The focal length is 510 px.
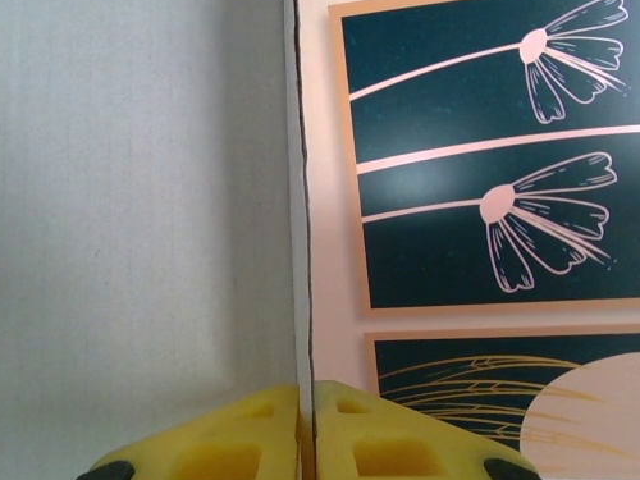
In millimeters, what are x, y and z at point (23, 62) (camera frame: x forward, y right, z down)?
(126, -77, -46)

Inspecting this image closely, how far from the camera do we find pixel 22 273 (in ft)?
0.397

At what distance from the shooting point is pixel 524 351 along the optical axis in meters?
0.577

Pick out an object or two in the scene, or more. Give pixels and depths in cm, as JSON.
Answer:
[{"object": "paper box", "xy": [90, 165], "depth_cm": 12.8}]

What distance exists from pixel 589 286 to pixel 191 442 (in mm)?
551

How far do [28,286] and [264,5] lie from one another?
0.350 ft

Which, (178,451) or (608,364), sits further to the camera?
(608,364)

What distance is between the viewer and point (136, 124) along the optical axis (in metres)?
0.134

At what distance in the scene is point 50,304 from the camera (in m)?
0.122

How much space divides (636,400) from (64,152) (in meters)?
0.654

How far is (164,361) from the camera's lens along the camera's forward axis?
0.129 meters

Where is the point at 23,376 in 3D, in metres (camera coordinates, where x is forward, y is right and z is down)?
(0.119, -0.072, 0.033)

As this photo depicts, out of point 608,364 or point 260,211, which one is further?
point 608,364

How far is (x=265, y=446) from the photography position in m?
0.070

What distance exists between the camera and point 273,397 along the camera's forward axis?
0.273 ft

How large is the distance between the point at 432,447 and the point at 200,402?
0.248ft

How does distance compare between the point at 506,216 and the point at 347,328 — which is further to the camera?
the point at 347,328

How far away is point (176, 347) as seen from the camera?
0.428 ft
